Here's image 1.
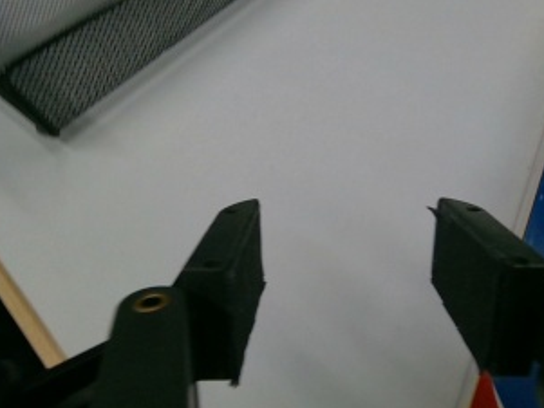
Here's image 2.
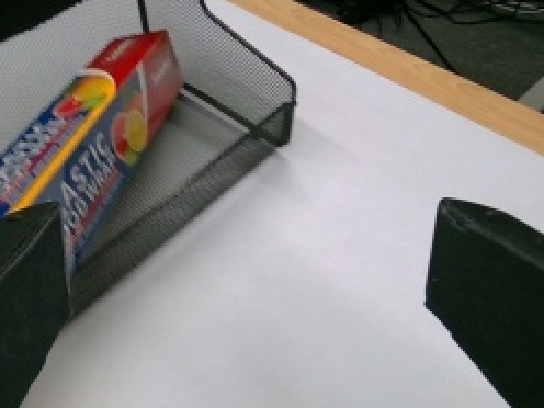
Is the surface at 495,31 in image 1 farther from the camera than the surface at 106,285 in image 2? Nope.
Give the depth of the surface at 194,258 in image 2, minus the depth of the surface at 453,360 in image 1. 7.2 inches.
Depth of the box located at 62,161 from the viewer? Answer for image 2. 9.9 inches.
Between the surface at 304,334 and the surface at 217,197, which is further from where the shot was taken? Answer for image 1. The surface at 217,197.
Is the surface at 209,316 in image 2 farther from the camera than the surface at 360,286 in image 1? Yep.
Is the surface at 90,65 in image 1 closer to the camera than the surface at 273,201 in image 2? Yep.
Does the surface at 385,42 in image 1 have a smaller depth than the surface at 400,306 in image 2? Yep.
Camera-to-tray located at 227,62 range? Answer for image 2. 14.8 inches.
